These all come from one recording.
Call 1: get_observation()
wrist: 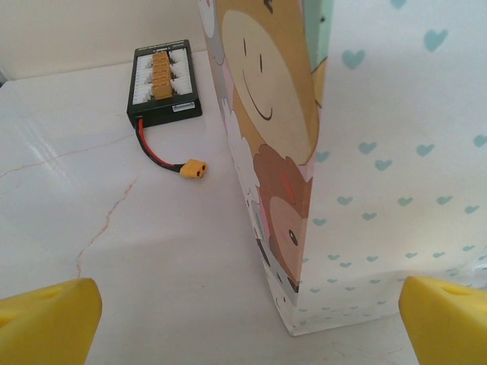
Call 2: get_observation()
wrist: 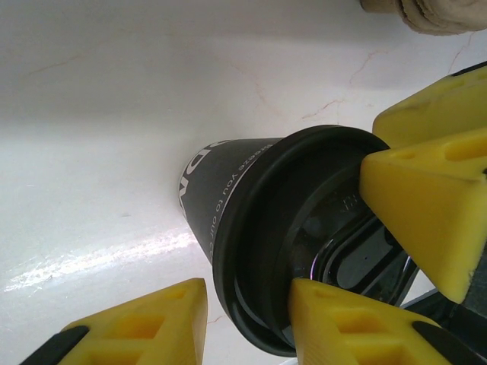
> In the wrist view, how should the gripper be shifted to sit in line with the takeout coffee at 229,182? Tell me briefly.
0.3 inches left and 1.0 inches up in the gripper's frame.
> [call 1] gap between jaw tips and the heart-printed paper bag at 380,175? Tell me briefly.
roughly 2.1 inches
